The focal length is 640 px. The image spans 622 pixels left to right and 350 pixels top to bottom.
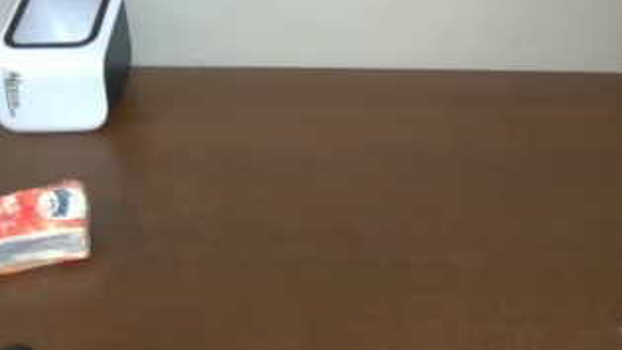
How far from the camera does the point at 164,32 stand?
0.626m

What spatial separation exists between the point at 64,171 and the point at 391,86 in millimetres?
290

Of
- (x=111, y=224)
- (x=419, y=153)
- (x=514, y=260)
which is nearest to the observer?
(x=514, y=260)

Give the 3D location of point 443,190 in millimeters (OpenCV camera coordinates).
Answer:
(92, 11, 440)

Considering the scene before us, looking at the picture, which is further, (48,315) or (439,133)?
(439,133)

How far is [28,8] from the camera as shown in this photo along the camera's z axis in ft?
1.788

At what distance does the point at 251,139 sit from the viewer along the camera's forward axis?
51.0cm

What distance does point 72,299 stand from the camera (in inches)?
14.26

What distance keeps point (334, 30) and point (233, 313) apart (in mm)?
342

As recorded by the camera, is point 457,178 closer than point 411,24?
Yes

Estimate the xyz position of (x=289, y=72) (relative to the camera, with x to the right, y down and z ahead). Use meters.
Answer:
(-0.020, -0.101, 0.626)

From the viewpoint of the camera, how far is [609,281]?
1.166 ft

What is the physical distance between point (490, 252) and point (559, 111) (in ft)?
0.699

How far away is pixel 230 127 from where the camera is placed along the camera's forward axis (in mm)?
531

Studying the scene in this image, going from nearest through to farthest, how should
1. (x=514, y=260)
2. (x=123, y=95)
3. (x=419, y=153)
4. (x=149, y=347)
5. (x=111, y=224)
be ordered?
(x=149, y=347)
(x=514, y=260)
(x=111, y=224)
(x=419, y=153)
(x=123, y=95)

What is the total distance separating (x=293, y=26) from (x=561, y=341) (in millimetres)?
397

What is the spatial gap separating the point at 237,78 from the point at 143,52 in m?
0.103

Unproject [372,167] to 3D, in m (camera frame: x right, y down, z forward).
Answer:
(0.046, -0.006, 0.469)

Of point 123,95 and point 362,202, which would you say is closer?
point 362,202

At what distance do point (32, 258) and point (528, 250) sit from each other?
0.948 ft

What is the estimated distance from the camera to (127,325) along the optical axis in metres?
0.344

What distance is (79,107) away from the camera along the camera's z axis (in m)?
0.514

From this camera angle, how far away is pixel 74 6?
0.543 m
